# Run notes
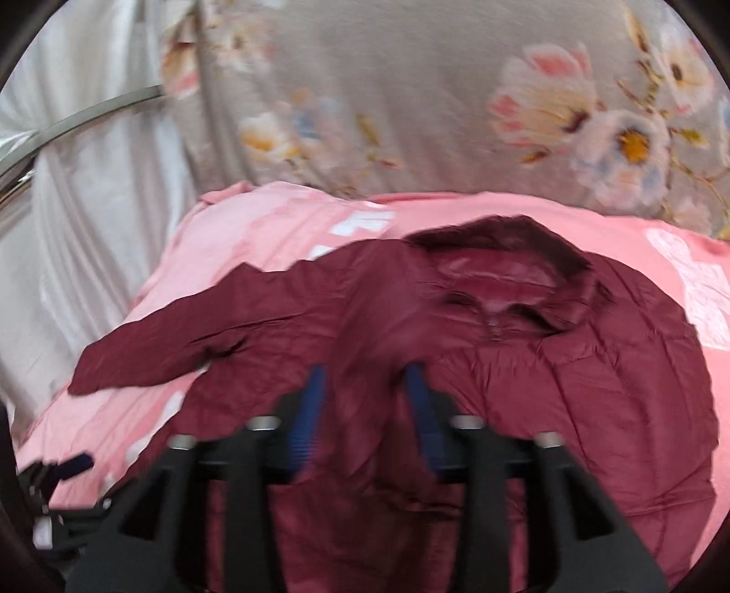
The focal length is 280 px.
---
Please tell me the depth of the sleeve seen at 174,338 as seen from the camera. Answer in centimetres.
It's roughly 32.6cm from the lens.
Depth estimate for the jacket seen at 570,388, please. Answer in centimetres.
Looks like 17.0cm.
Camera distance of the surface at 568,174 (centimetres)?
Its depth is about 34.6cm.
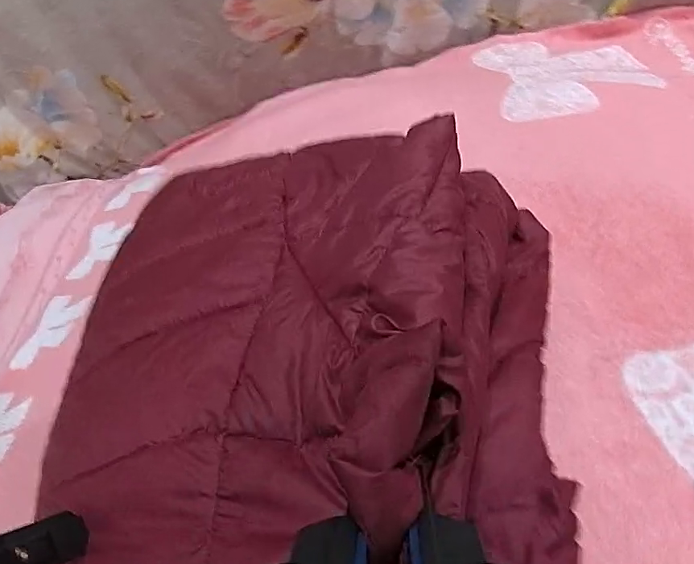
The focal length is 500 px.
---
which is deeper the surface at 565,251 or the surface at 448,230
Farther: the surface at 565,251
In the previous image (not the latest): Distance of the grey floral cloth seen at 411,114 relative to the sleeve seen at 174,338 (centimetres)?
Best guess: 49.6cm.
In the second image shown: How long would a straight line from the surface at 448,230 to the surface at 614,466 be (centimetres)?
Somewhere around 12.6cm.
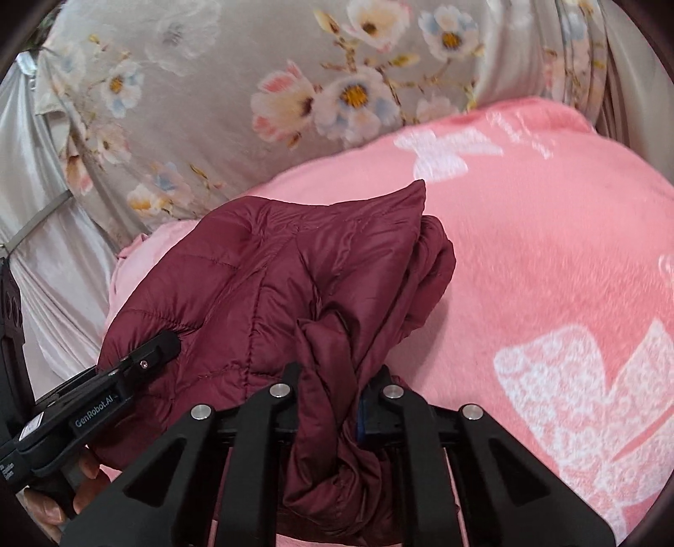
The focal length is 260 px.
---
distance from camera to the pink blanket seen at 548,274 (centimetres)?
The camera is 20.7cm from the pink blanket seen at 548,274.
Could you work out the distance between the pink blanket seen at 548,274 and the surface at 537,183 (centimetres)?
Approximately 20.0cm.
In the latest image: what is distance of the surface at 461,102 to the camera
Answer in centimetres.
Maybe 53.0cm.
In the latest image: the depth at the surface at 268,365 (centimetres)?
I'd say 10.7cm.
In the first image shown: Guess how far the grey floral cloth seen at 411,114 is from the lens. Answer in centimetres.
Depth: 38.3cm.
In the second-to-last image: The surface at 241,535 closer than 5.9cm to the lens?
no
